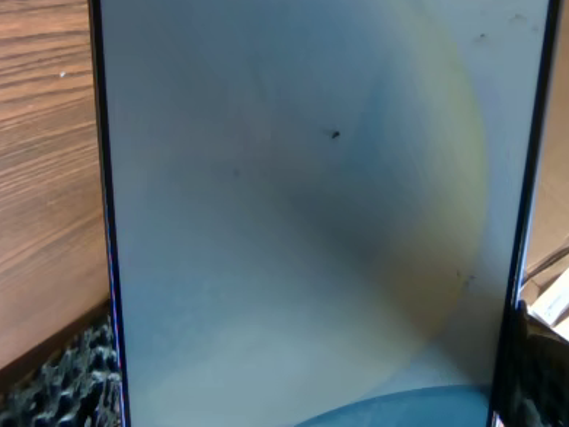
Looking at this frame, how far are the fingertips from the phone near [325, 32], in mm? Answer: The gap is 59 mm.
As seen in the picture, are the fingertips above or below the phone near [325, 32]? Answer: The fingertips appear below the phone near [325, 32] in the picture.
